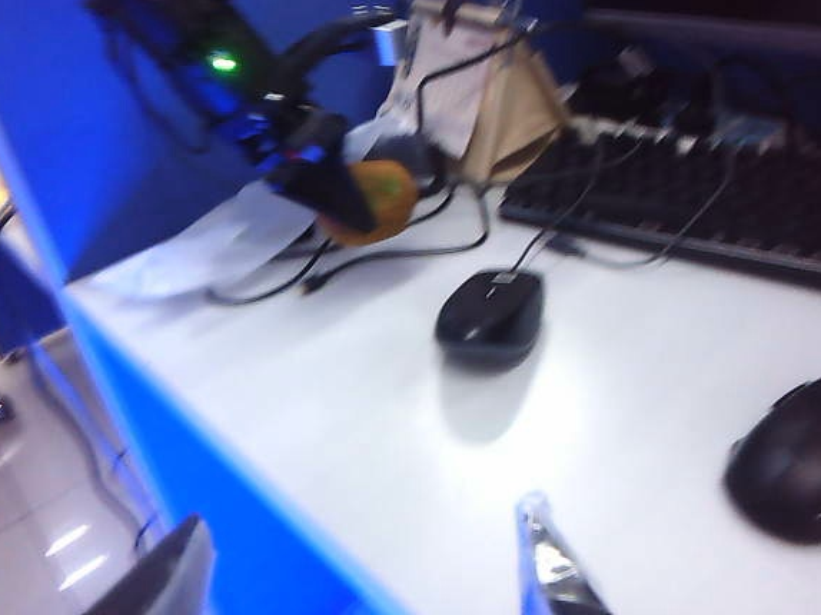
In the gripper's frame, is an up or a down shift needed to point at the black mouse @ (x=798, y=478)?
Down.
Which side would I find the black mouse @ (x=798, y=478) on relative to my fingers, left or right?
Right.
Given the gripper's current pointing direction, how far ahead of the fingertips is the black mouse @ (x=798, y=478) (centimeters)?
14.5 centimeters.
